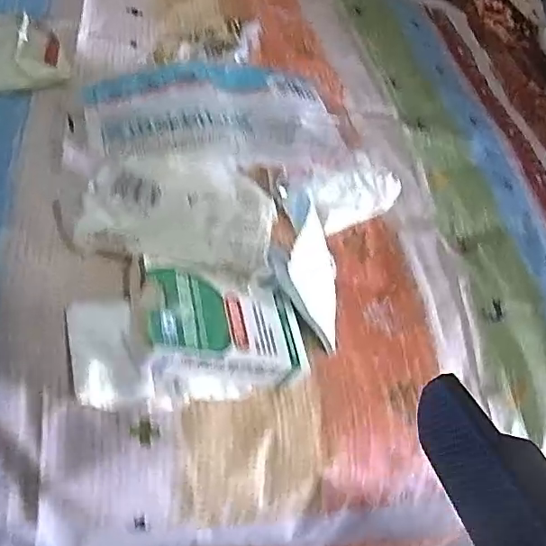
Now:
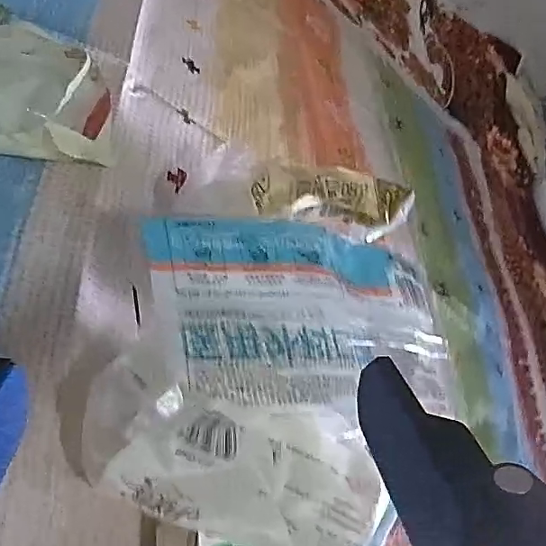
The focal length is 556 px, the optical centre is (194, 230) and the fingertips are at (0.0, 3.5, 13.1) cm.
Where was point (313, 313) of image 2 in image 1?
[190, 105]
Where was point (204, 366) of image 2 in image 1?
[114, 145]
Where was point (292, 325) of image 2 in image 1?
[174, 114]
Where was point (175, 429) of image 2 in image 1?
[109, 189]
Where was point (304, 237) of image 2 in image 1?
[185, 69]
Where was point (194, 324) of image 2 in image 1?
[108, 127]
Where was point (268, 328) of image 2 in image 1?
[158, 119]
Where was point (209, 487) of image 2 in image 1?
[148, 229]
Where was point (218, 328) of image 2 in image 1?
[124, 126]
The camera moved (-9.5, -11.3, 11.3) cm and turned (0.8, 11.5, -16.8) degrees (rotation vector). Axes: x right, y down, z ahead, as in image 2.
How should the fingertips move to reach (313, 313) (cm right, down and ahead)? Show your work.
Same point in image 1: (190, 105)
Lens distortion: small
Corrected for the turn = (190, 105) rotated by (-0.8, -11.5, 16.8) degrees = (115, 99)
Parallax in y = 99 - 313 = -214 px
Pixels from centre = 99 - 230 = -131 px
Depth = (focal length * move down - pixels from centre * move ahead) / parallax = (556 * (-11.3) - (-131) * 11.3) / (-214) = (-6282.8 - (-1480.3)) / (-214) = -4802.5 / (-214) = 22.4 cm
Right of the camera ≈ 5.0 cm
Down from the camera ≈ 3.4 cm
From the fingertips = (right, down, depth) - fingertips = (5.0, 3.4, 22.4) - (0.0, 3.5, 13.1) = (5.0, -0.1, 9.3) cm
Is that point where the fingertips would close? no
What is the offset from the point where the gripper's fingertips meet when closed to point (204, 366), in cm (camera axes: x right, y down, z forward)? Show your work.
Same point in image 1: (114, 145)
Lens distortion: small
Corrected for the turn = (114, 145) rotated by (-0.8, -11.5, 16.8) degrees = (26, 112)
Parallax in y = 112 - 366 = -254 px
Pixels from centre = 112 - 230 = -118 px
Depth = (focal length * move down - pixels from centre * move ahead) / parallax = (556 * (-11.3) - (-118) * 11.3) / (-254) = (-6282.8 - (-1333.4)) / (-254) = -4949.4 / (-254) = 19.5 cm
Right of the camera = (x - centre x) * depth / focal length = (204 - 194) * 19.5 / 556 = 0.4 cm
Down from the camera = (y - centre y) * depth / focal length = (366 - 230) * 19.5 / 556 = 4.8 cm
From the fingertips = (right, down, depth) - fingertips = (0.4, 4.8, 19.5) - (0.0, 3.5, 13.1) = (0.4, 1.3, 6.4) cm
Is that point where the fingertips would close? no
